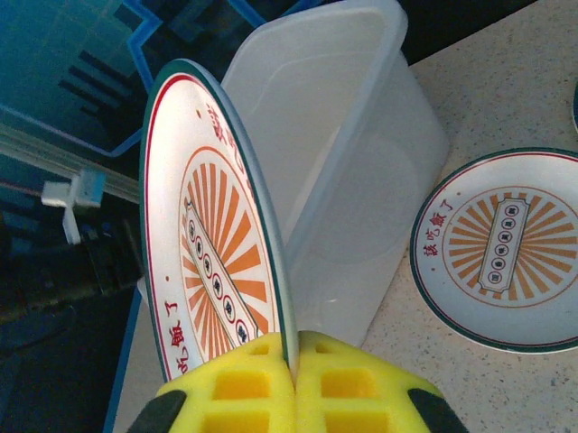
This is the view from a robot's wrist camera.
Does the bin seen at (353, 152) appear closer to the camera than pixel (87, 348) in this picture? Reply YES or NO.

YES

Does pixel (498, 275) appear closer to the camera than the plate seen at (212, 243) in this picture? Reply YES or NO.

NO

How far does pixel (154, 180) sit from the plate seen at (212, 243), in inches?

About 2.7 inches

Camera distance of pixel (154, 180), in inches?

About 7.7 inches

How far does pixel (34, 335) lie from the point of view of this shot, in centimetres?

About 65.8 centimetres

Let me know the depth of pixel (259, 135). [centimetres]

About 45.9 centimetres

